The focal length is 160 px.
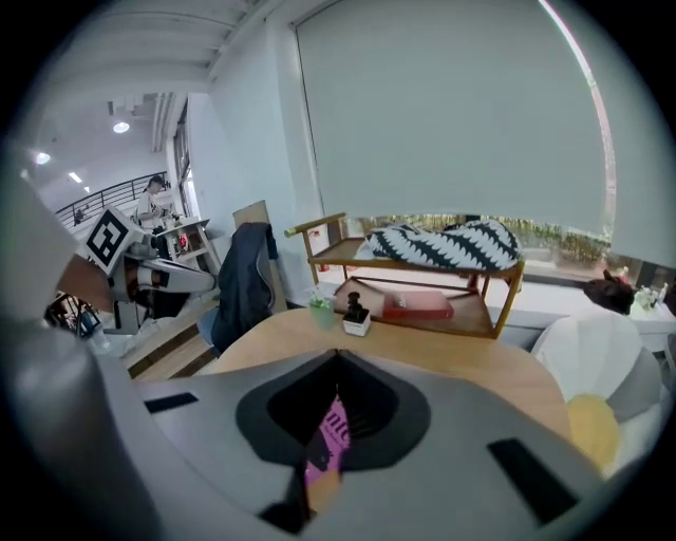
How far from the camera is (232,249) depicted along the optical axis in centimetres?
78.8

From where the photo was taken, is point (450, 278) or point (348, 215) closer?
point (450, 278)

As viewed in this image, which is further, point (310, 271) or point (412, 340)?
point (310, 271)

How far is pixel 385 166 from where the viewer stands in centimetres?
72.4

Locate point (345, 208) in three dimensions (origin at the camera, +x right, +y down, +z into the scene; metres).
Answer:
(0.026, -0.396, 0.956)

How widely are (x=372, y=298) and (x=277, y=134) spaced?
1075 mm

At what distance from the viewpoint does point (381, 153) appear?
2.299ft

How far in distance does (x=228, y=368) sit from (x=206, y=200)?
2367 millimetres

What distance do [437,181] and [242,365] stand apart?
1078 mm

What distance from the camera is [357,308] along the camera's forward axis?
1.510 feet

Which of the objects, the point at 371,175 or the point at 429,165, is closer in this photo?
the point at 429,165

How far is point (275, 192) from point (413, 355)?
1.14m

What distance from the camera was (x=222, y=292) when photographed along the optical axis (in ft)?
2.50

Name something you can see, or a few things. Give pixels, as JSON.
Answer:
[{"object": "book", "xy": [330, 427]}]

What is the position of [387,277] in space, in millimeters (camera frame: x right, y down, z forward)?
(252, 32, 858)

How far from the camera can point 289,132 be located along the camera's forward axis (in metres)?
0.73

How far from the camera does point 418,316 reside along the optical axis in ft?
1.66

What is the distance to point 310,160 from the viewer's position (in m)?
0.89
